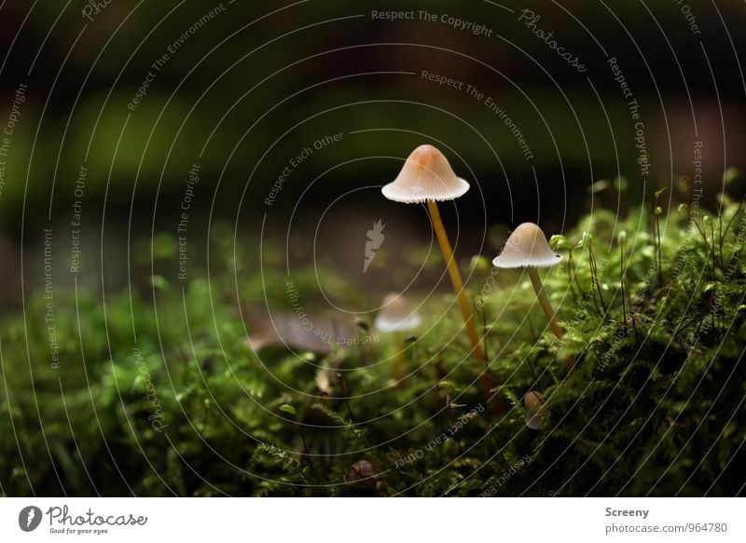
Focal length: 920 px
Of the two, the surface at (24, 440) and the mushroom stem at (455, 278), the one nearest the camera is the mushroom stem at (455, 278).
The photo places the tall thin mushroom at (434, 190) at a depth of 172 millimeters.
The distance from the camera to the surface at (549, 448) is 163 millimeters.
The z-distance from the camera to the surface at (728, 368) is 155 millimeters.
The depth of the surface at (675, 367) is 159 millimeters.
